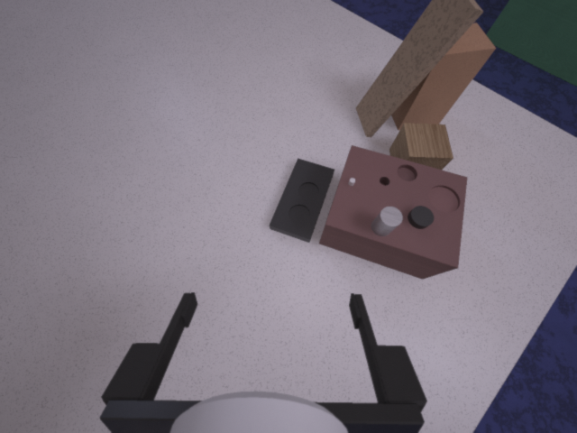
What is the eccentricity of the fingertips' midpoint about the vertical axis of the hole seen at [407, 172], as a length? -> 211mm
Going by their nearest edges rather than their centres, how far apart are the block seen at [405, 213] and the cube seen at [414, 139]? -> 22mm
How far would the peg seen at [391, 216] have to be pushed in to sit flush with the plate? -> 30mm
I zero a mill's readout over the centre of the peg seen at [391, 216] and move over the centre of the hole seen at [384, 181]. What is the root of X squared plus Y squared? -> 59mm
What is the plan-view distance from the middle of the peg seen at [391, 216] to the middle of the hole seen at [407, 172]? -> 80mm
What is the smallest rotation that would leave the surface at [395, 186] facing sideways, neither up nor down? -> 90°
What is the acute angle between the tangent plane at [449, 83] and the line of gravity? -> 0°
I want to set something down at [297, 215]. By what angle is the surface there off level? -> 0°
